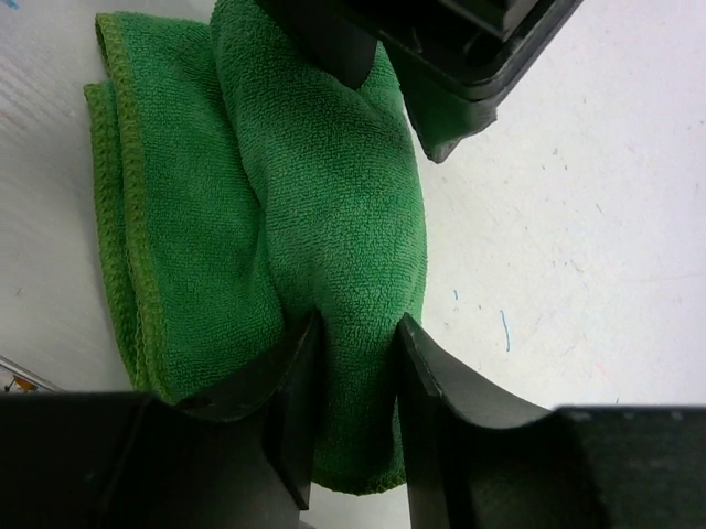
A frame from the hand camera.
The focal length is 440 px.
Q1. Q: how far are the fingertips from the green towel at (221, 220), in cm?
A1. 6.1cm.

